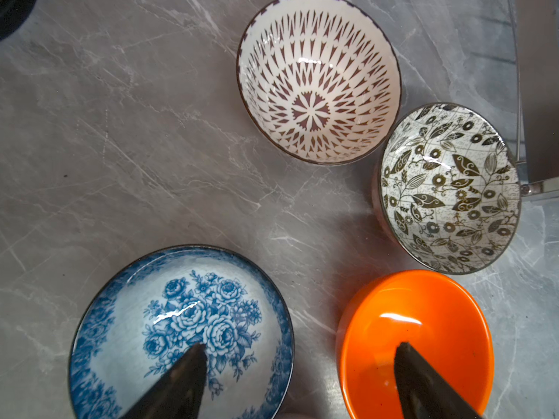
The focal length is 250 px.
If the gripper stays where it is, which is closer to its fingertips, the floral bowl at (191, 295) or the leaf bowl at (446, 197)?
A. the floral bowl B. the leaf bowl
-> A
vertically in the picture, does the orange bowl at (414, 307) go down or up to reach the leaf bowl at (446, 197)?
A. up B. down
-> A
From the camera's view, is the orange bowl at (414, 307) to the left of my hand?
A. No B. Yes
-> A
